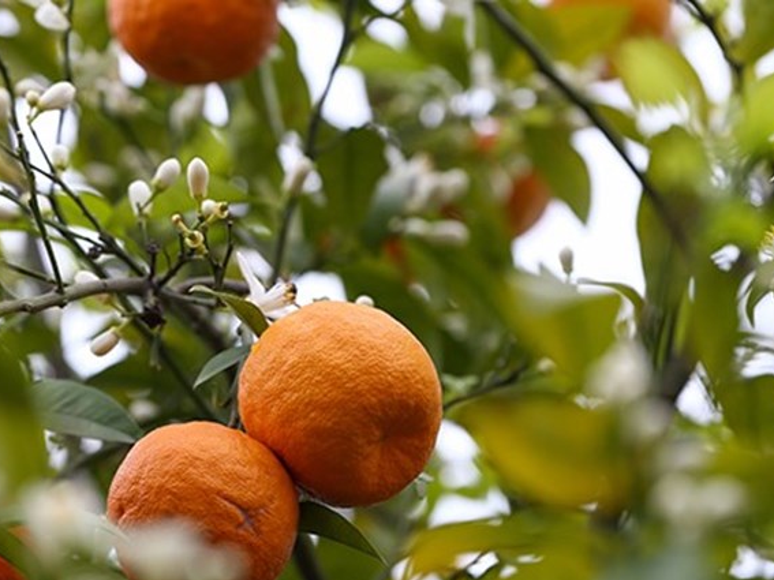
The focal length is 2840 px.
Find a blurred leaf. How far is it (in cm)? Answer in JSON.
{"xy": [82, 411], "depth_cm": 112.8}
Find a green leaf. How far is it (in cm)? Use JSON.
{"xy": [552, 448], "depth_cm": 80.4}
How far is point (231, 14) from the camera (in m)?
1.30
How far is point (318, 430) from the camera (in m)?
1.05
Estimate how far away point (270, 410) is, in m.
1.06
